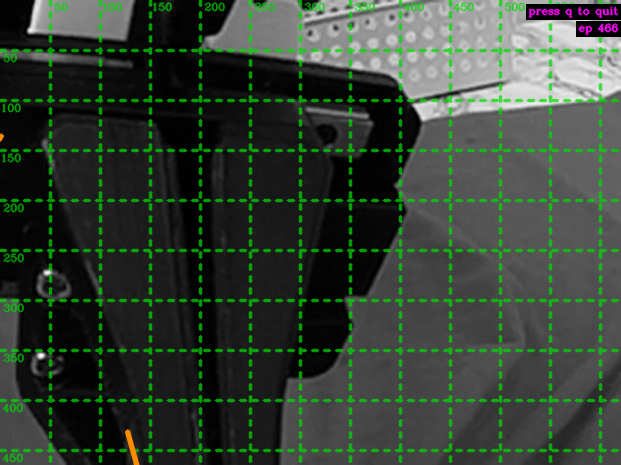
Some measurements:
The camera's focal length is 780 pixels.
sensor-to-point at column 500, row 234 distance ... 410 millimeters.
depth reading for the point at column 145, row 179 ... 113 millimeters.
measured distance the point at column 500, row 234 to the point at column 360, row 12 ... 226 millimeters.
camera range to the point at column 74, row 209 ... 107 millimeters.
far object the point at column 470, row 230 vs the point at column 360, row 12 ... The point at column 360, row 12.
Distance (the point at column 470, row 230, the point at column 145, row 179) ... 322 millimeters.
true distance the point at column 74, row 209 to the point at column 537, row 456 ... 214 millimeters.
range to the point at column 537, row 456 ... 267 millimeters.
